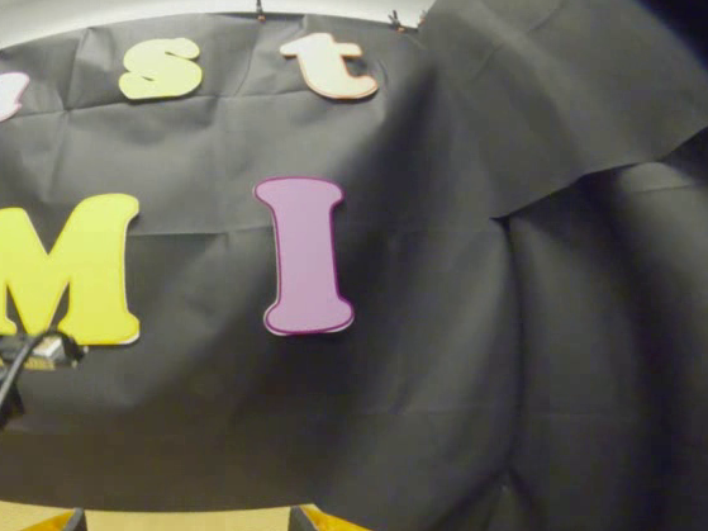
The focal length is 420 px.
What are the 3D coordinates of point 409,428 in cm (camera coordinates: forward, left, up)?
(67.2, -11.9, -31.4)

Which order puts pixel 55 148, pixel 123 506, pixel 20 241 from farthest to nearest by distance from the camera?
pixel 55 148
pixel 20 241
pixel 123 506

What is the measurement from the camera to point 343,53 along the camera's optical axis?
902mm

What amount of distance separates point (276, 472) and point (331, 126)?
2.503 feet

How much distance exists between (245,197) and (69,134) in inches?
17.68

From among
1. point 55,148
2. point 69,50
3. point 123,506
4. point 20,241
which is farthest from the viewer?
point 69,50

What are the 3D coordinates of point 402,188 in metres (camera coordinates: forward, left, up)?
(0.797, -0.105, 0.172)

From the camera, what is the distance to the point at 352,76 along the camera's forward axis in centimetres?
87.5

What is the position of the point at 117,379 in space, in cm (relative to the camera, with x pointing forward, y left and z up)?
(54.8, 37.7, -20.8)

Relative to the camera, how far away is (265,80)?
849 millimetres

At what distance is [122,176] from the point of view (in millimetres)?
687

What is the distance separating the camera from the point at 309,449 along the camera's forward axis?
633 mm

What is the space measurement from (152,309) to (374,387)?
1.355ft

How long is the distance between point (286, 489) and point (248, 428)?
0.506 ft

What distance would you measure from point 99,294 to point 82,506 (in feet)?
1.46

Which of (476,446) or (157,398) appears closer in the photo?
(157,398)

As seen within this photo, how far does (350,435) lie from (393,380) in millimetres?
131

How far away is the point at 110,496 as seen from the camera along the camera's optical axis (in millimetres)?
485

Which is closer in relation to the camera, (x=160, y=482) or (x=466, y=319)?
(x=160, y=482)

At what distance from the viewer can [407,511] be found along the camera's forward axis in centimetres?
62.8

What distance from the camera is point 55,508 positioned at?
0.43m

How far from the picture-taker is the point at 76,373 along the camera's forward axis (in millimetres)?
528

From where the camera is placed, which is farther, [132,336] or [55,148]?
[55,148]
